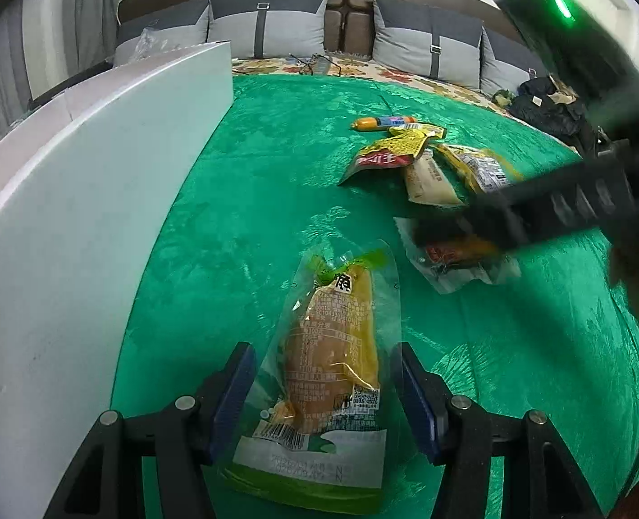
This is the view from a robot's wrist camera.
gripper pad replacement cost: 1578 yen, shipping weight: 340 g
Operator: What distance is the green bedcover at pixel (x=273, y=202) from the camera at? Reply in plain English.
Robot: That's 0.195 m.
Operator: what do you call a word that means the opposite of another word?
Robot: It's called an antonym.
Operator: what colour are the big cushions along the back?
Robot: Light and dark grey
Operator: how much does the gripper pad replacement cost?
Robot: It costs 1578 yen.
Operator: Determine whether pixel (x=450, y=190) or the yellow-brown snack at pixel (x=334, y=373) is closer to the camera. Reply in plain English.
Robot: The yellow-brown snack at pixel (x=334, y=373) sits closer.
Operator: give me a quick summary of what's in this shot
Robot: A gripper is over a green-covered surface with several packaged food items on it, with a curved white panel on the left and cushions at the back.
